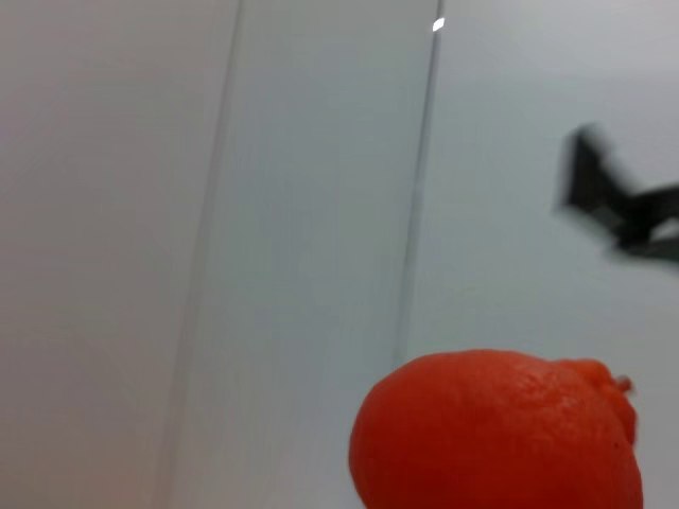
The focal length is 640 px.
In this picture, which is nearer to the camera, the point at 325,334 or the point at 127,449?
the point at 127,449

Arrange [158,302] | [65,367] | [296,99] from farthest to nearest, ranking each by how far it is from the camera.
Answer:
[296,99] → [158,302] → [65,367]

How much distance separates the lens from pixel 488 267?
0.809m

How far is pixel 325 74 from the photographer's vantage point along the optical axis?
2.116 feet

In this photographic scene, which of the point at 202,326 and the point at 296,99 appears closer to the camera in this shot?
the point at 202,326

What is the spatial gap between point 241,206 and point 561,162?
1.452ft

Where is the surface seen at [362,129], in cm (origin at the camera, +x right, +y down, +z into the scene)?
(3.3, -14.0, 70.9)

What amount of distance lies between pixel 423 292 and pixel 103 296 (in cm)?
49.7

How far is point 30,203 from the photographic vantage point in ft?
1.249

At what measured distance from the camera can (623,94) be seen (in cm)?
77.7

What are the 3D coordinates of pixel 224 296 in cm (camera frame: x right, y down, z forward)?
(-8.8, 3.2, 52.7)

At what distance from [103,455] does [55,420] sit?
0.156ft

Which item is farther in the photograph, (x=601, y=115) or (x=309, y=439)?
(x=601, y=115)

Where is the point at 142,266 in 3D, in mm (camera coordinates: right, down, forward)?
(-133, 7, 454)

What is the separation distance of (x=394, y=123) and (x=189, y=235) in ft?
1.195

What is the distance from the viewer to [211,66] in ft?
1.663

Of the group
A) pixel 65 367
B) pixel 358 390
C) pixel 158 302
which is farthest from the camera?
pixel 358 390

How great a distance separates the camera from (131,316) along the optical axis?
1.466 ft

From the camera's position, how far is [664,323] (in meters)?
0.710

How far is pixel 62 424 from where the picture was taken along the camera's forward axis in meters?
0.405

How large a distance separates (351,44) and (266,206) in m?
0.227

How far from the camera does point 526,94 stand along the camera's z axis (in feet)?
2.726

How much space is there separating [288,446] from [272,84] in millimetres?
334
